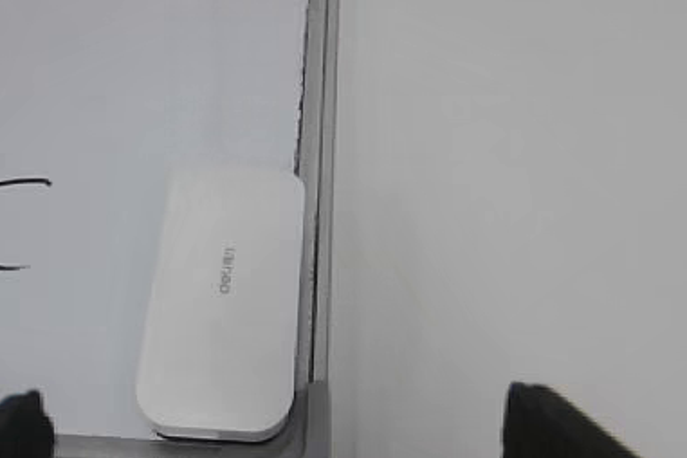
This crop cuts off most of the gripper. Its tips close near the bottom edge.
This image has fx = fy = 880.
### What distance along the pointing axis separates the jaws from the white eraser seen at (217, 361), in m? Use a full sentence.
Along the gripper's pointing direction, the white eraser seen at (217, 361) lies ahead of the fingertips by 0.206 m.

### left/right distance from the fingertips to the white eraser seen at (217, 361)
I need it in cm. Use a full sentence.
The lateral shift required before the jaws line up with the white eraser seen at (217, 361) is 2.0 cm to the left.

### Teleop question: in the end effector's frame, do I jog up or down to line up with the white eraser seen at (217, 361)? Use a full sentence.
In the gripper's frame, the vertical direction toward the white eraser seen at (217, 361) is down.

